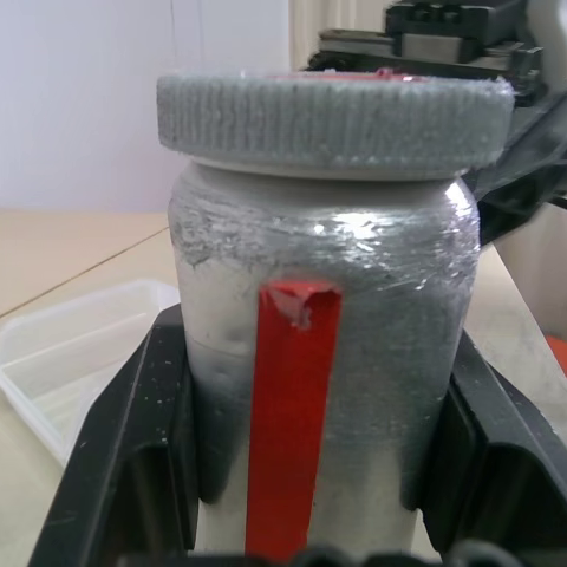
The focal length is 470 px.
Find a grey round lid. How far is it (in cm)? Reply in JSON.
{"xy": [317, 129], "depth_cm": 5.2}
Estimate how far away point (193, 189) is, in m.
0.06
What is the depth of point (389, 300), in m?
0.06
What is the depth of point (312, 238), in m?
0.06
